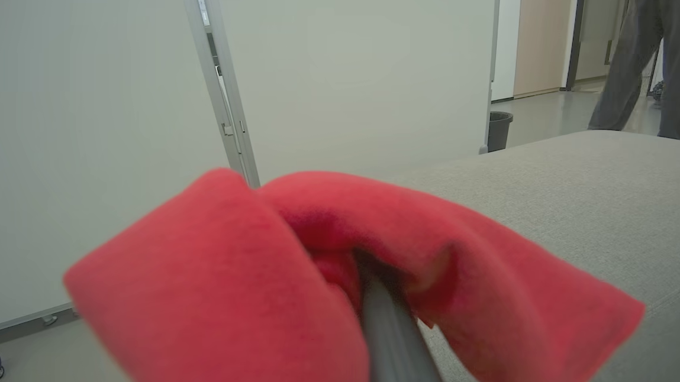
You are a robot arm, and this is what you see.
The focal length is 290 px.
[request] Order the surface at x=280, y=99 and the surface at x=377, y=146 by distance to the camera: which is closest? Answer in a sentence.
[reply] Looking at the surface at x=280, y=99 and the surface at x=377, y=146, the camera sits closer to the surface at x=280, y=99.
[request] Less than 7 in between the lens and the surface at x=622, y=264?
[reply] No.
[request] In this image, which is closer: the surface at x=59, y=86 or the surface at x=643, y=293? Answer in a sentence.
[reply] Of the two, the surface at x=59, y=86 and the surface at x=643, y=293, the one nearest the camera is the surface at x=643, y=293.
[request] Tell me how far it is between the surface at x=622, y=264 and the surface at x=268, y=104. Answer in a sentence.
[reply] The real-world distance between the surface at x=622, y=264 and the surface at x=268, y=104 is approximately 33.7 in.
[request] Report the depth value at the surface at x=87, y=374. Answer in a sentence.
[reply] Measured from the camera, the surface at x=87, y=374 is 27.0 in away.
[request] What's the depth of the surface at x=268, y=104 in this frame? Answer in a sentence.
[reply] The surface at x=268, y=104 has a depth from the camera of 34.8 in.
